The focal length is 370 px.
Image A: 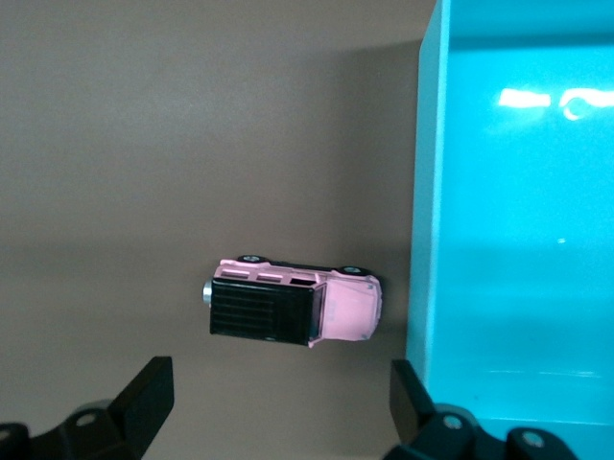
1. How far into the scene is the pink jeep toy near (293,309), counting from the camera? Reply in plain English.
253 mm.
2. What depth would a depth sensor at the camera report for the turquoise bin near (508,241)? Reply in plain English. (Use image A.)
The depth is 282 mm.
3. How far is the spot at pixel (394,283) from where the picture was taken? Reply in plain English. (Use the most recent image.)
296 mm from the camera.
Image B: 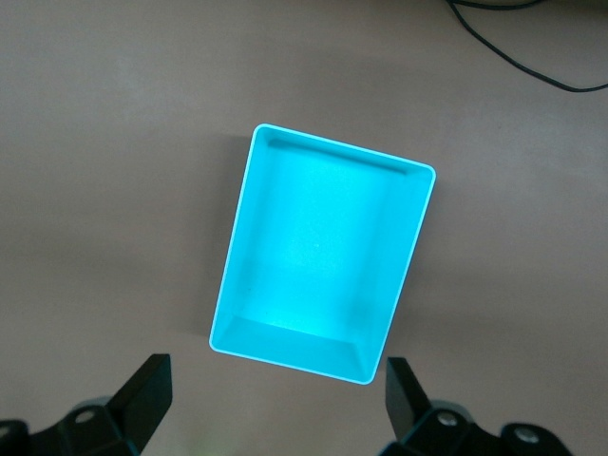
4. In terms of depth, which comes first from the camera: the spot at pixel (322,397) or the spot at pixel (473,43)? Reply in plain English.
The spot at pixel (473,43), I think.
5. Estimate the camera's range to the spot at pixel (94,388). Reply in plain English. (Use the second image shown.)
The camera is 639 mm from the spot at pixel (94,388).
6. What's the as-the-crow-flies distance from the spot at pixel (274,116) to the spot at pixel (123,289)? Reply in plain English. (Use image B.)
Around 374 mm.
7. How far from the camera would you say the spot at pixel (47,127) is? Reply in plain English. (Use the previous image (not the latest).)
Roughly 296 mm.
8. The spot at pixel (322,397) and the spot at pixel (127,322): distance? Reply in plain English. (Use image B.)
Just about 358 mm.
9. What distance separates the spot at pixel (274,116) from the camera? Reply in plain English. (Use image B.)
556 mm from the camera.
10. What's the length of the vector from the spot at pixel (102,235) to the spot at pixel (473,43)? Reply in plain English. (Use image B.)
Roughly 644 mm.
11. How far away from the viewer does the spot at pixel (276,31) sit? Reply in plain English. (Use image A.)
About 271 mm from the camera.
